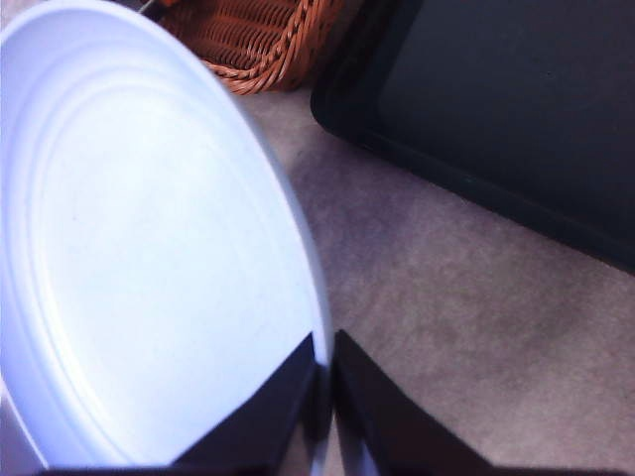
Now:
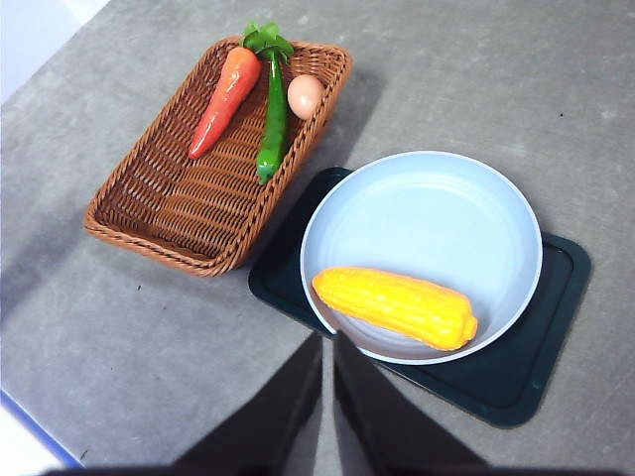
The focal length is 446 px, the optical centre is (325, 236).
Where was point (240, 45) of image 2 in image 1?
out of view
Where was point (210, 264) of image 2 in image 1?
[251, 74]
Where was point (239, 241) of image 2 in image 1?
[291, 34]
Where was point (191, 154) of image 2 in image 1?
out of view
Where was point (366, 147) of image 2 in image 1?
out of view
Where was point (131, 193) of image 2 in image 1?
out of view
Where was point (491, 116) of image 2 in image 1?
out of view
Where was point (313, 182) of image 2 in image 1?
out of view
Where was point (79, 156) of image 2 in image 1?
out of view
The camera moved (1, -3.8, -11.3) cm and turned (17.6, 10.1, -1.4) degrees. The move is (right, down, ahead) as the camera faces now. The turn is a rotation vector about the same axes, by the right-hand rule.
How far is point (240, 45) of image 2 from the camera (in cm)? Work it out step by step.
Match in image 1: out of view, so can't triangulate
Depth by eye ~ 51.9 cm
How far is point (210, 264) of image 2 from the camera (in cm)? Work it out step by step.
Match in image 1: (251, 74)
Lens distortion: small
Without the rotation = (251, 74) rotated by (-17.6, -10.1, 1.4) degrees = (176, 212)
Parallax in y = 212 - 264 = -52 px
Pixels from centre = 212 - 236 = -24 px
Depth = (focal length * move down - pixels from centre * move ahead) / parallax = (446 * (-3.8) - (-24) * (-11.3)) / (-52) = (-1694.8 - 271.2) / (-52) = -1966 / (-52) = 37.8 cm
